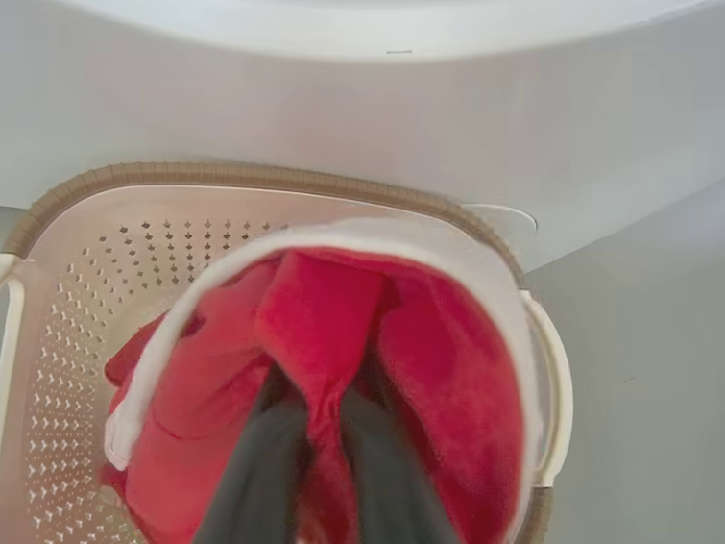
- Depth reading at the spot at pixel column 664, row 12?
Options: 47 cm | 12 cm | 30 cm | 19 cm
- 19 cm
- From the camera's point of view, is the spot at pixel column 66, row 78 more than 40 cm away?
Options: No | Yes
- No
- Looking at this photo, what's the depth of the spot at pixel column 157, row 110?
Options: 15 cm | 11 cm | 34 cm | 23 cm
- 23 cm
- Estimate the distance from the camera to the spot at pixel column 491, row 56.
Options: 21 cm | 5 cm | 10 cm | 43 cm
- 21 cm
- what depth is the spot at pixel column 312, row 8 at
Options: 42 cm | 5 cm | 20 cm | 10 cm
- 20 cm
